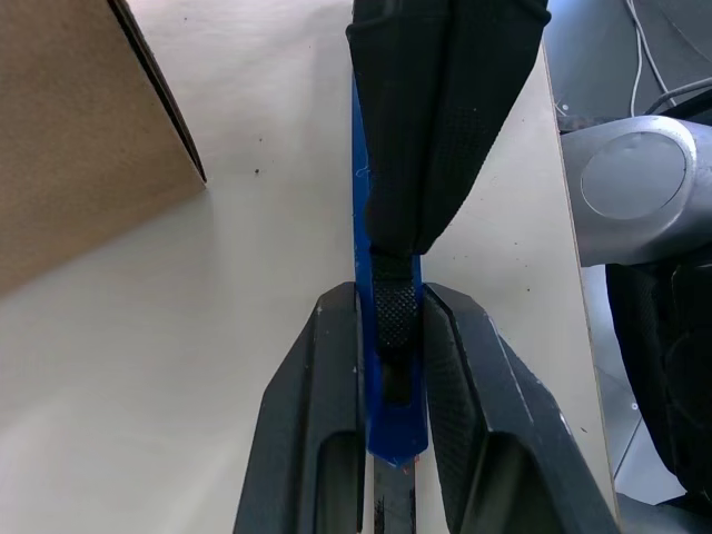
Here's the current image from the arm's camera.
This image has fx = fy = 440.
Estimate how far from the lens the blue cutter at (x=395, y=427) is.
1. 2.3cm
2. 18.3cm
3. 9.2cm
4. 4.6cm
3.
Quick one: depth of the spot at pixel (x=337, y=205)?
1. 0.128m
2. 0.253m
1.
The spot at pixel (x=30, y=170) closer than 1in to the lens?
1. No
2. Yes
1.
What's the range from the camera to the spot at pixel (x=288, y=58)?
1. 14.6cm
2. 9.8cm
1.
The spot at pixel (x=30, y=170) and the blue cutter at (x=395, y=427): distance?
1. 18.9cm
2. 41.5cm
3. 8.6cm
3.
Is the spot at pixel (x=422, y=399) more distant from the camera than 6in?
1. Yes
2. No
2.
